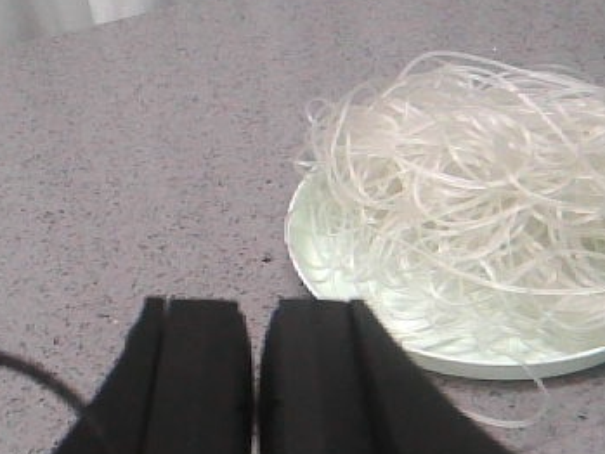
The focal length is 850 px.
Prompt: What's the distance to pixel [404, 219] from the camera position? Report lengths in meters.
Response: 0.363 m.

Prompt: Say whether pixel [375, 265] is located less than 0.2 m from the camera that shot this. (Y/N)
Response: N.

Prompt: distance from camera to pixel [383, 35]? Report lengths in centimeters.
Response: 60.6 cm.

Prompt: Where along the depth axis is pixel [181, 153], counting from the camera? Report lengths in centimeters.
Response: 51.2 cm.

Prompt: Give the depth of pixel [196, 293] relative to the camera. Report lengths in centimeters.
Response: 41.3 cm.

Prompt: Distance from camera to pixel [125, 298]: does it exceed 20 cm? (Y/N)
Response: Y.

